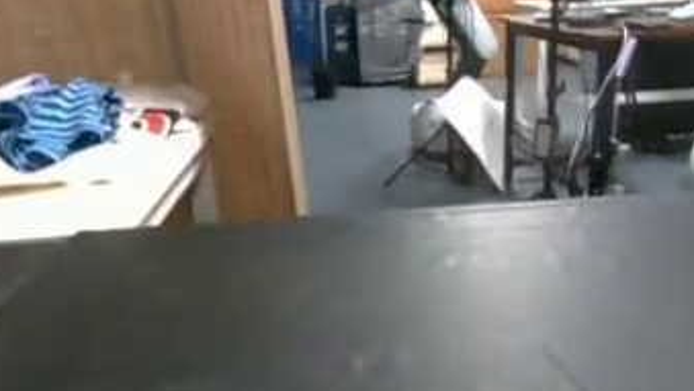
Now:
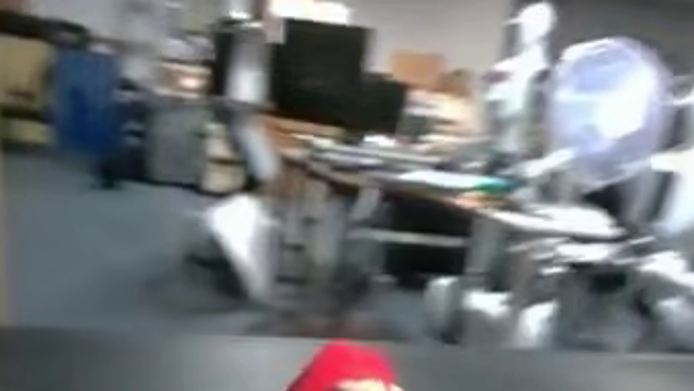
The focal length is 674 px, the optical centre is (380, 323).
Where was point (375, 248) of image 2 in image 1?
[616, 114]
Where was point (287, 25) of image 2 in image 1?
out of view
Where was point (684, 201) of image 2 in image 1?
out of view
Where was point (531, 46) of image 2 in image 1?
out of view
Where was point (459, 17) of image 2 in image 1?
out of view
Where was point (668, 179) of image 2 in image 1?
out of view
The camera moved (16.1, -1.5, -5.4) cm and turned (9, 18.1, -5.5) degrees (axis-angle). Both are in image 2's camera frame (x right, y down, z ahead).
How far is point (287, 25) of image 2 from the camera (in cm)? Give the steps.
Same point in image 1: out of view, so can't triangulate
Depth ≈ 219.5 cm
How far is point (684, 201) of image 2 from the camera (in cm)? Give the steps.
Same point in image 1: out of view, so can't triangulate
Depth ≈ 200.9 cm
